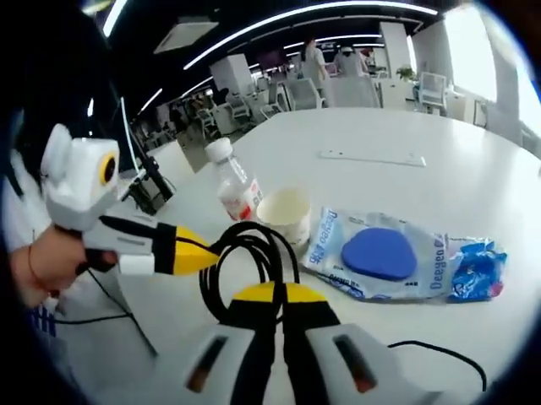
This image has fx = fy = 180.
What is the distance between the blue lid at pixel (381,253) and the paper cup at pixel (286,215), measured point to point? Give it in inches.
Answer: Looks like 5.6 in.
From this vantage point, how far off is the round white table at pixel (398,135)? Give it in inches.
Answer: It's roughly 18.2 in from the lens.
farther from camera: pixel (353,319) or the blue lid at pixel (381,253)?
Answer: The more distant is the blue lid at pixel (381,253).
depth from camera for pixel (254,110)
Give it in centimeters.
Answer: It's 318.0 cm away.
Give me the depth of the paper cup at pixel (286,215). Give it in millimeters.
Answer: Depth: 222 mm.
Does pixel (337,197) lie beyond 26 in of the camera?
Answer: nope
